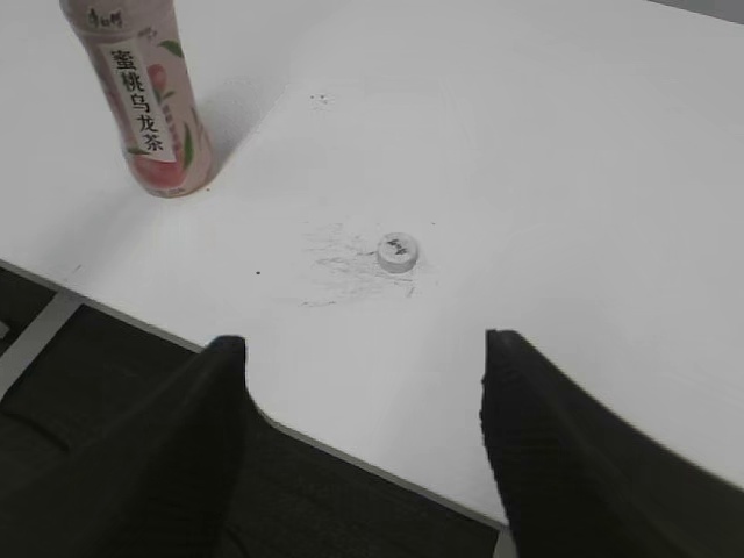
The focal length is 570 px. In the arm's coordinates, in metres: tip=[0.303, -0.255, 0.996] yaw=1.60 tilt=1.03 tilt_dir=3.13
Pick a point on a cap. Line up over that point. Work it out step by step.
Cap: pixel (398, 251)
Going straight down, the gripper lands at: (332, 547)
Error right in the picture ≈ 0.043 m
Error up in the picture ≈ 0.189 m
Picture right, in the arm's axes = (cos(yaw), sin(yaw)) = (cos(1.60), sin(1.60)) = (-0.029, 1.000)
Picture up, in the arm's axes = (-sin(yaw), cos(yaw)) = (-1.000, -0.029)
Move = error right * picture right + error up * picture up = 0.043 * (-0.029, 1.000) + 0.189 * (-1.000, -0.029) = (-0.190, 0.038) m
Target = tip + move = (0.303, -0.255) + (-0.190, 0.038) = (0.113, -0.217) m
Length of the move = sqrt((-0.190)^2 + 0.038^2) = 0.194 m
Lined up before moving (within 0.02 m)? 0.194 >= 0.02, so no
